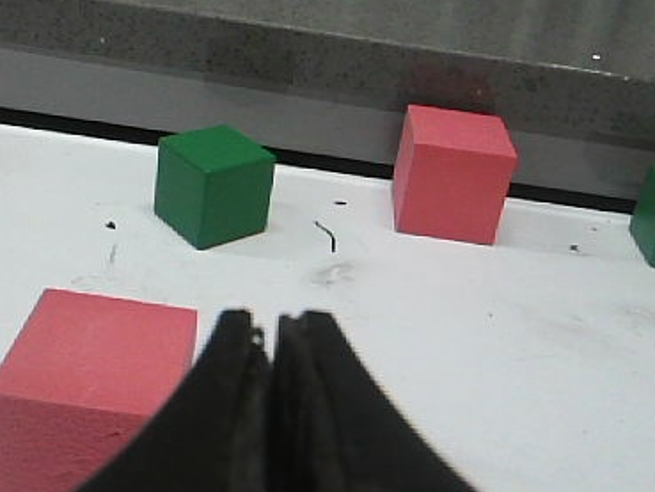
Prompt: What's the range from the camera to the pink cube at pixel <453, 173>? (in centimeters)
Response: 50.9 centimeters.

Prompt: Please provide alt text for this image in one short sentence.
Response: A dark gripper reaches over a white surface with coloured blocks on it.

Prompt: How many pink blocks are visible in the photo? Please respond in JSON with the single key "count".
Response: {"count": 2}

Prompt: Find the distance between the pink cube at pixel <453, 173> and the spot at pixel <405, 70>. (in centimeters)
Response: 8.6 centimeters.

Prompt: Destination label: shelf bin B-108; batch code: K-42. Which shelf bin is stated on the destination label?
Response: The destination label states shelf bin B-108.

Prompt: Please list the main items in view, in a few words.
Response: Coloured blocks, dark gripper fingers, white surface

